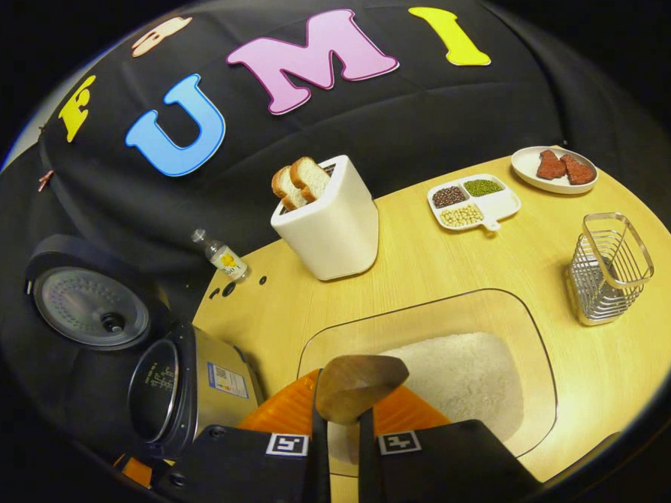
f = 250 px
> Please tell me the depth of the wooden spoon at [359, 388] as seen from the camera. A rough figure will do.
8 cm.
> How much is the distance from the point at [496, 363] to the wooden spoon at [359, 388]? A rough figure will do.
20 cm.
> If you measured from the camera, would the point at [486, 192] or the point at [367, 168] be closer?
The point at [486, 192].
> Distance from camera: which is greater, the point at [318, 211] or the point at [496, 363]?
The point at [318, 211].
